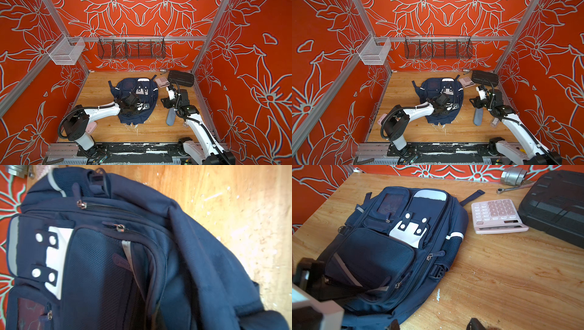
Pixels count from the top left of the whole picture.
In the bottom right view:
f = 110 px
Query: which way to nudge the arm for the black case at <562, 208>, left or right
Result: That's right.
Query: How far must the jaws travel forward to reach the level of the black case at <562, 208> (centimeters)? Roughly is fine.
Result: Still 19 centimeters.
